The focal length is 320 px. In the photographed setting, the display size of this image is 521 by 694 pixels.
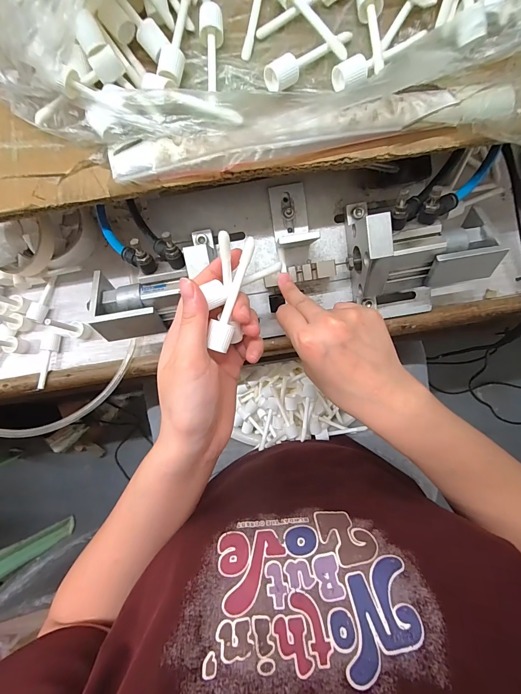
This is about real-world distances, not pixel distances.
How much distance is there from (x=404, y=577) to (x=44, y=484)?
1332 millimetres

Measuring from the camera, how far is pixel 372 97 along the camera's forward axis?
0.781 ft

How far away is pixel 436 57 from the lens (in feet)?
0.803

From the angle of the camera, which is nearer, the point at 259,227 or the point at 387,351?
the point at 387,351

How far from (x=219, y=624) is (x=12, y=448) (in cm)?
124.3

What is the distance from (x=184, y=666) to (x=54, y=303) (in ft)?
1.249

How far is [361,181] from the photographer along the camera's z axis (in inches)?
12.89

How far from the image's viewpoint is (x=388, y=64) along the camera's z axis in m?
0.242

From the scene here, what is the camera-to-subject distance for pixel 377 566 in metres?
0.191

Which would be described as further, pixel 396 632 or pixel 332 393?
pixel 332 393

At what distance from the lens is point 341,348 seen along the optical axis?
23.3 centimetres

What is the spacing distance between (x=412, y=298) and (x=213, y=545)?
0.993 ft

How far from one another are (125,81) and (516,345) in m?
1.284

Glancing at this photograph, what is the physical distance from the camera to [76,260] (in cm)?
38.7

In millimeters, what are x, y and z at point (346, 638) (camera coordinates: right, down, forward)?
(45, 152, 169)

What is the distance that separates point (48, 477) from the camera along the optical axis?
45.37 inches

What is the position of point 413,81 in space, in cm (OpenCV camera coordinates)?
(11.3, -19.7, 24.0)

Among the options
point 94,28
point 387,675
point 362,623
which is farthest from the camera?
point 94,28

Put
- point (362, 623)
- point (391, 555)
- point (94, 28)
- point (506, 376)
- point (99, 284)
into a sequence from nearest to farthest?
1. point (362, 623)
2. point (391, 555)
3. point (94, 28)
4. point (99, 284)
5. point (506, 376)

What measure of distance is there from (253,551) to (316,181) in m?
0.326

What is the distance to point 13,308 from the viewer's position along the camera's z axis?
378 millimetres

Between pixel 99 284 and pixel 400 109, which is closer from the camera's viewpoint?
pixel 400 109

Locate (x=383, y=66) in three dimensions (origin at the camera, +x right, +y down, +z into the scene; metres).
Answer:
(0.091, -0.208, 0.241)
